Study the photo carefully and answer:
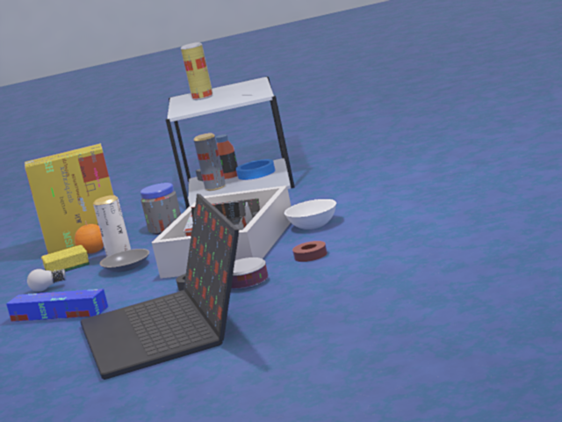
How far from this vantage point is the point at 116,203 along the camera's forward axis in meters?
2.556

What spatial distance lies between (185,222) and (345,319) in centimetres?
64.5

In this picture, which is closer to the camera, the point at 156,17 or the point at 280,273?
the point at 280,273

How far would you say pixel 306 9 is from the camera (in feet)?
19.626

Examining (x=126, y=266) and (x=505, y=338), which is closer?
(x=505, y=338)

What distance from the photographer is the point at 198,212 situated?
2.209 meters

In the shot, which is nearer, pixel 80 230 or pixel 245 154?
pixel 80 230

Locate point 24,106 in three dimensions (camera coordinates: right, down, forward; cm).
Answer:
(-107.4, -43.5, 507.5)

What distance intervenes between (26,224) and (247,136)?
0.770 metres

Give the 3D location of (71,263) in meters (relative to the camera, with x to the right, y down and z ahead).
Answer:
(-0.446, 0.111, 2.586)

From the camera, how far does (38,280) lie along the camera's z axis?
2.461m

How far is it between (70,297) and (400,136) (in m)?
1.176

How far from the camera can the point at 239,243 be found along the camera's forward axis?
2337mm

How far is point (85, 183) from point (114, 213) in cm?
17.5

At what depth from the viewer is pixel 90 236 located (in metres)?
2.647

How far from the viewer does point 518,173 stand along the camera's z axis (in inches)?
102.22

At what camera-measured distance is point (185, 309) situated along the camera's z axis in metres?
2.153
